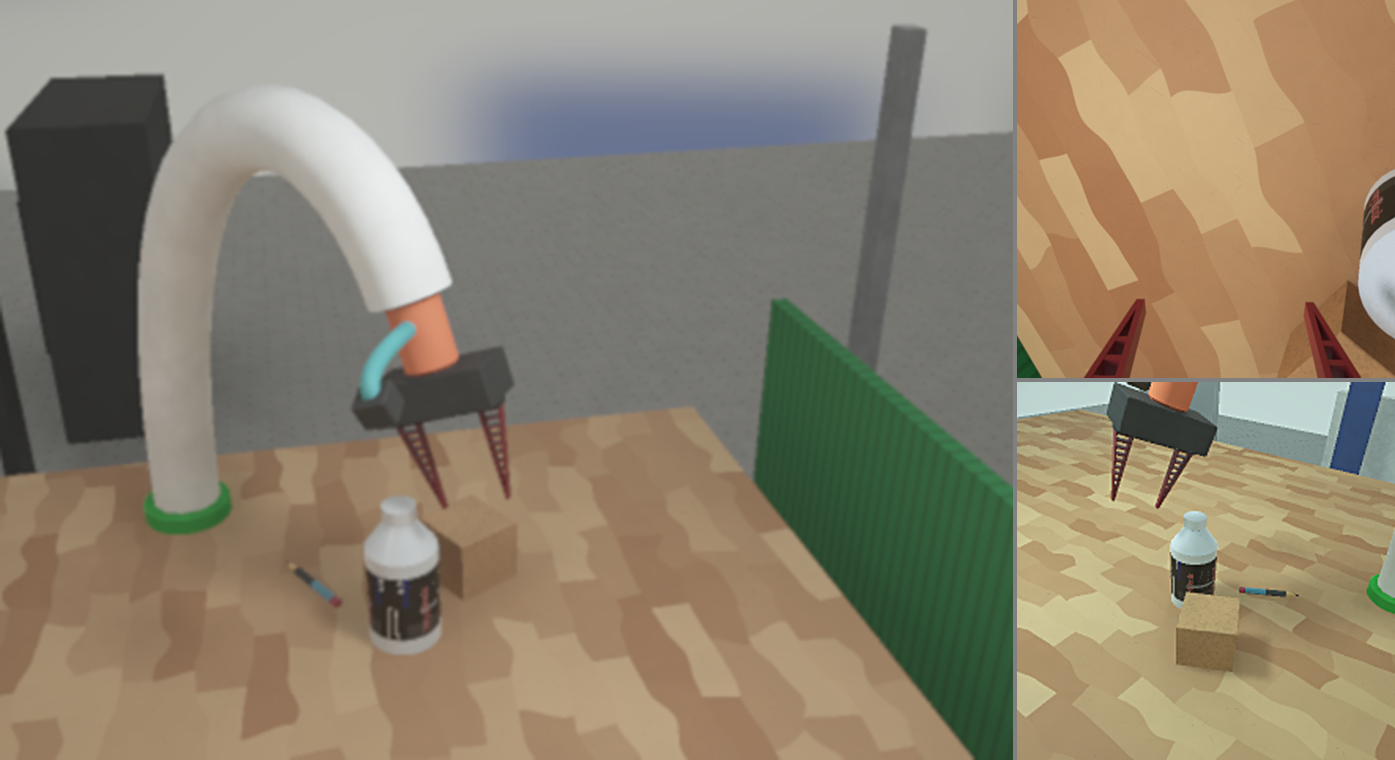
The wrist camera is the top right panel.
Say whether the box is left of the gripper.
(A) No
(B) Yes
(A) No

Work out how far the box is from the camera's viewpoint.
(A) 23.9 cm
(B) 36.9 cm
(A) 23.9 cm

